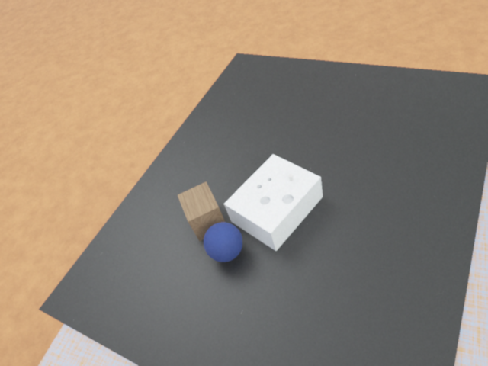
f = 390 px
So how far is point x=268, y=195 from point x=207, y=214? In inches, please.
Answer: Roughly 3 in
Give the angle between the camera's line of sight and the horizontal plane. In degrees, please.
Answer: Roughly 48 degrees
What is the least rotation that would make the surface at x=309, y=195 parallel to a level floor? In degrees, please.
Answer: Roughly 89 degrees
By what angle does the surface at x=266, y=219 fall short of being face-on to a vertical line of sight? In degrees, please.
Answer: Roughly 0 degrees
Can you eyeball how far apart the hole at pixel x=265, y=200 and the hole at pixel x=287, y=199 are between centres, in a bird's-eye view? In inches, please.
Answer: Roughly 1 in
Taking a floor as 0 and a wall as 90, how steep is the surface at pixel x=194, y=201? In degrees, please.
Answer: Roughly 0 degrees
